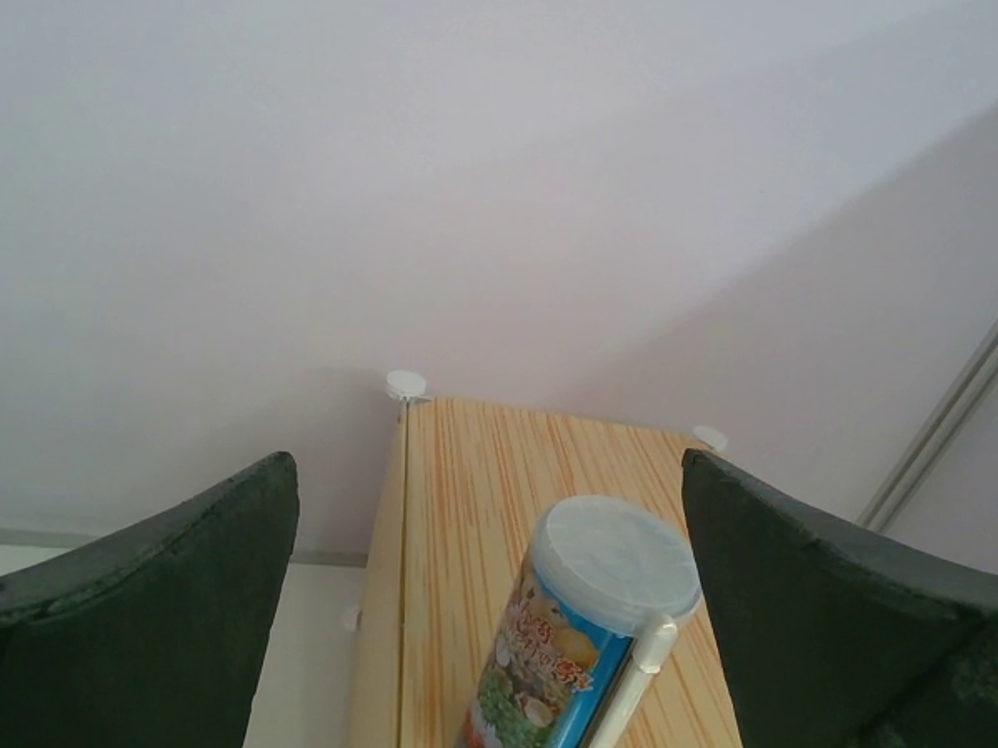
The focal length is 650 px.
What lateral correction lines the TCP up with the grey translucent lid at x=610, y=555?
From here, 0.043 meters to the right.
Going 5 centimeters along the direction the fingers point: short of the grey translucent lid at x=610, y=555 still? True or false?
false
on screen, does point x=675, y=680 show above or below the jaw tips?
In the photo, point x=675, y=680 is below the jaw tips.
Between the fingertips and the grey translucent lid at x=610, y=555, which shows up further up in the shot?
In the shot, the fingertips appear further up.
